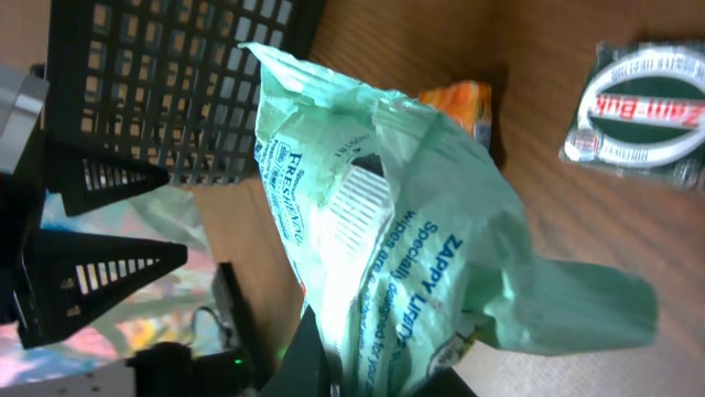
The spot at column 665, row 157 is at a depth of 6 in.
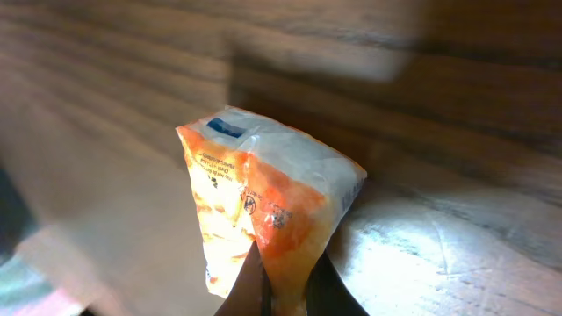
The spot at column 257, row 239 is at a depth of 3 in.
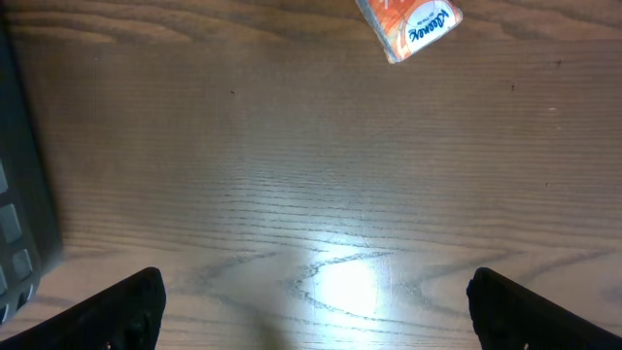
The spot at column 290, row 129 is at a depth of 10 in.
